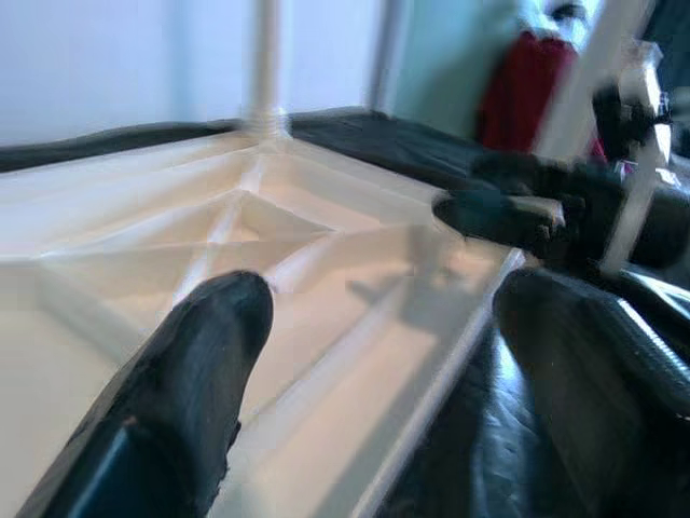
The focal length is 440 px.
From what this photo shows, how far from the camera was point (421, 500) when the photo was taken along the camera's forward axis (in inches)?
7.26

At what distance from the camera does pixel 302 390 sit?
21.6 centimetres

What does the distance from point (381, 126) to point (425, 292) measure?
608 mm

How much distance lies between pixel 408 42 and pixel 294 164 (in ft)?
2.036

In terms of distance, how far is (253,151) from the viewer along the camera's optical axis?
44.8cm

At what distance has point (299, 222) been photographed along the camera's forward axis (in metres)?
0.340

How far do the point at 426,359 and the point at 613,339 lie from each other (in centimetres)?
18.8

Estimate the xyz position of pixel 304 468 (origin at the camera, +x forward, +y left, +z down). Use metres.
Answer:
(0.180, 0.019, 0.085)

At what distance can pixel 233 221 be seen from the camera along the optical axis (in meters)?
0.353

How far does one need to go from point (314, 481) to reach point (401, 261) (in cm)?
20.2

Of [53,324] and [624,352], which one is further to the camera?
[53,324]

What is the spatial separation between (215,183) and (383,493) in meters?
0.301

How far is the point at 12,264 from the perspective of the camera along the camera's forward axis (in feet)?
0.833

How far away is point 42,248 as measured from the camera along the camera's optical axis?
274 millimetres

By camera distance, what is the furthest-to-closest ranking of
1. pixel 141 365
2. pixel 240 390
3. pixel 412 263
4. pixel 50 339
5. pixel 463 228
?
1. pixel 412 263
2. pixel 463 228
3. pixel 50 339
4. pixel 240 390
5. pixel 141 365

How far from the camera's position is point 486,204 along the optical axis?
10.49 inches

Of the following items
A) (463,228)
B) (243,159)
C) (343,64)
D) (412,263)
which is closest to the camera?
(463,228)

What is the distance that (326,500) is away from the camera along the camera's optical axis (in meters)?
0.171

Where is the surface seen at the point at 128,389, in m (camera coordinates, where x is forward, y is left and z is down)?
(0.060, 0.031, 0.018)

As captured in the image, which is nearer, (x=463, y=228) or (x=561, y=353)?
(x=561, y=353)

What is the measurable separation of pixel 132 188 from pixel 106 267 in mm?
88

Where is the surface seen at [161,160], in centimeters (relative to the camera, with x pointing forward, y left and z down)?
(35.1, 15.4, -8.2)
